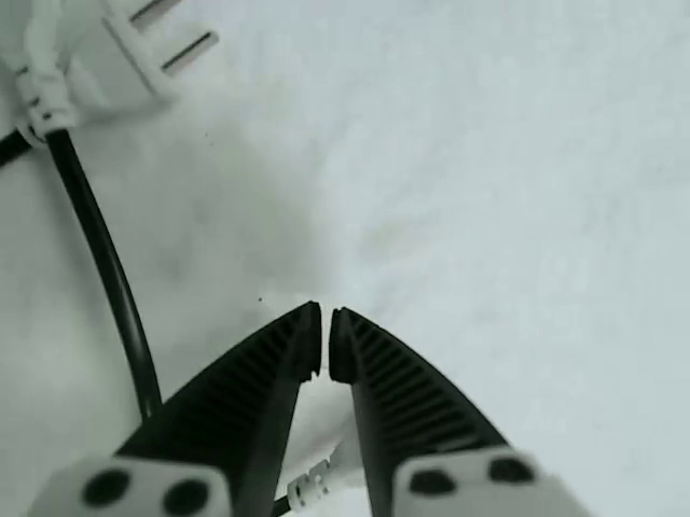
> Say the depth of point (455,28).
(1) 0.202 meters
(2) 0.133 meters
2
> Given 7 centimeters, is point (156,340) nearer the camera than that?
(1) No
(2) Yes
1
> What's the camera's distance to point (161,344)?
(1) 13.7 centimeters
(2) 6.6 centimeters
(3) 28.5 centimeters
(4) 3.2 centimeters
1
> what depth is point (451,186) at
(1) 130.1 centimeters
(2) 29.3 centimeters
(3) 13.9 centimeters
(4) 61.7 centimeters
3
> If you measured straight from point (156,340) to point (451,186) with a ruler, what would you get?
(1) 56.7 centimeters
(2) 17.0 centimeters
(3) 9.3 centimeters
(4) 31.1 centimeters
3
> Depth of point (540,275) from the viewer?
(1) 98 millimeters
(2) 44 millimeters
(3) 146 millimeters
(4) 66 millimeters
3
